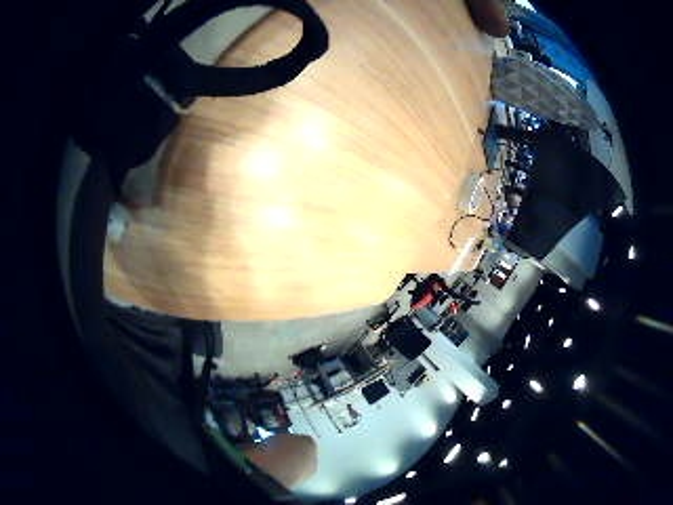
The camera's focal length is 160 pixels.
The spot at pixel (318, 352) is less than 3 meters from camera, true?
Yes
